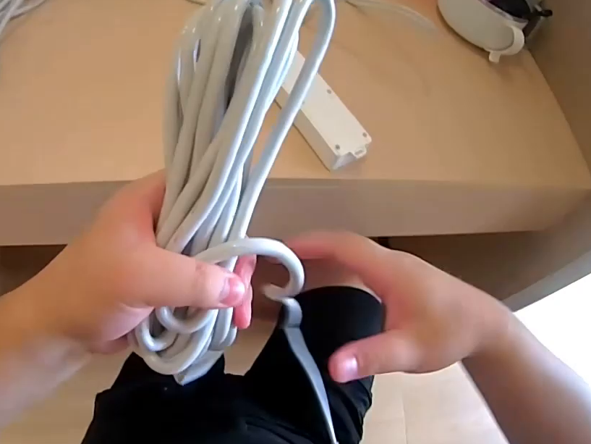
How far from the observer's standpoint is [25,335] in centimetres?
18.7

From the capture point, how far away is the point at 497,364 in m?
0.278

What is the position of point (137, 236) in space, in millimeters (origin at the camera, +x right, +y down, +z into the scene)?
(-76, 7, 205)

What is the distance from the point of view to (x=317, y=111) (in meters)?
0.464

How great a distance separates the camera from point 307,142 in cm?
46.4

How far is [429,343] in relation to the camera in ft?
0.821

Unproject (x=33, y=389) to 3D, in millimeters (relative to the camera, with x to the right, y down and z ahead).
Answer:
(-147, 99, 212)

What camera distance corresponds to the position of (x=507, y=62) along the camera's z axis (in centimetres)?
66.1

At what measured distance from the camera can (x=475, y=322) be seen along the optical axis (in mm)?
262

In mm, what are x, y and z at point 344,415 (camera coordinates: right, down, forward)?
(76, 258, 564)

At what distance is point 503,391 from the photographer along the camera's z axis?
0.957 ft

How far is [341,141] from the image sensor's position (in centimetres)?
45.5
